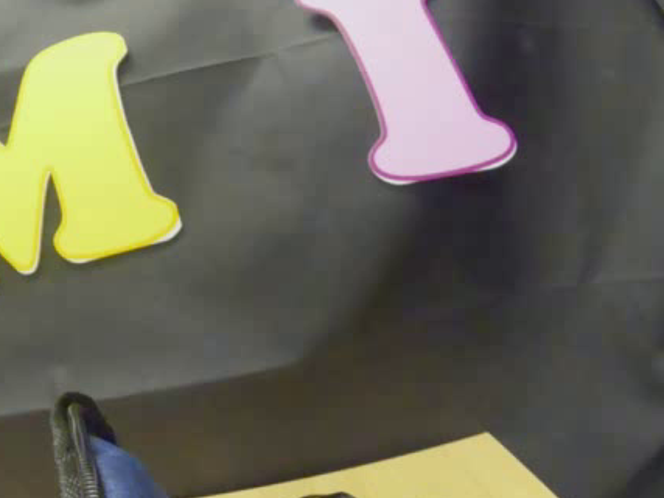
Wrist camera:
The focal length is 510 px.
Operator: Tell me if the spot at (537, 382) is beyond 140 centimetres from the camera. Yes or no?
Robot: no
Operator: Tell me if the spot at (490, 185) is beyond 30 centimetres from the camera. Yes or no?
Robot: yes
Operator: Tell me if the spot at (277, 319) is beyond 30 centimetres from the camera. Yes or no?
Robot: yes
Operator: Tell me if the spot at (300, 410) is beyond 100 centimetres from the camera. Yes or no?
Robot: no
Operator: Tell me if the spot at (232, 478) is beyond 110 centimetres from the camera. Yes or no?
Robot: no
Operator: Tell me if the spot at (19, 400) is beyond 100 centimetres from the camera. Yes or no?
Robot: no
